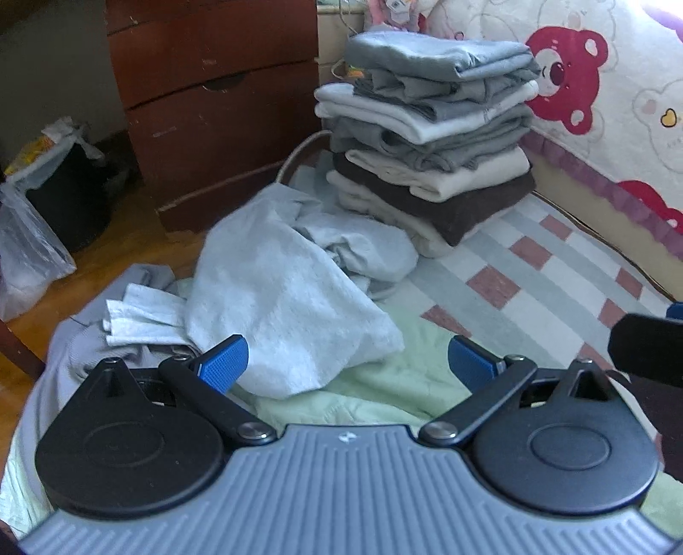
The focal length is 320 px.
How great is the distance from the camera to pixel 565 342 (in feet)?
1.383

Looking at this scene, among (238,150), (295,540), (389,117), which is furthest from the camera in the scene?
(238,150)

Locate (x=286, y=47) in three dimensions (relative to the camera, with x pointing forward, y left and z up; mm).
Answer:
(469, 108, 410)

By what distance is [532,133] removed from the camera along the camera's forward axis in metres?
0.629

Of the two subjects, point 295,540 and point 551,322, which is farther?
point 551,322

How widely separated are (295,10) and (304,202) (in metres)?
0.374

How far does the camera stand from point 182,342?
33.1cm

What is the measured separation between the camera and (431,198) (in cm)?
42.5

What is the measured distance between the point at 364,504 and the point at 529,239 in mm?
682

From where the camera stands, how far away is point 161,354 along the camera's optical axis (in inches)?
13.02

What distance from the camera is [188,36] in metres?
0.361

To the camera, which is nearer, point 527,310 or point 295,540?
point 295,540

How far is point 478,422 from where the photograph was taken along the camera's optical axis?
6.3cm

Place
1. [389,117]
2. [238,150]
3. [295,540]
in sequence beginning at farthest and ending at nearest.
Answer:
[238,150], [389,117], [295,540]

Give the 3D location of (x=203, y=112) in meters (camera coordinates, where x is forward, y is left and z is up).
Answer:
(0.458, 0.244, 0.272)

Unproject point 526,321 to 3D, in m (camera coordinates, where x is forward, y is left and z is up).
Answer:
(0.454, -0.297, -0.083)

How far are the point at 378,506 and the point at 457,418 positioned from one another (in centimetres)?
3.1

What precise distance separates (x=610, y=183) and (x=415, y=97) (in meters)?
0.520

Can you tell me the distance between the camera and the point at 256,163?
1.886ft

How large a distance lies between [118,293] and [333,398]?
36.1cm

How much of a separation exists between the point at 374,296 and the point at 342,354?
12.7 cm

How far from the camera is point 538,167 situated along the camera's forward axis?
660 millimetres

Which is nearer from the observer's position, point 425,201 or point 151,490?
point 151,490
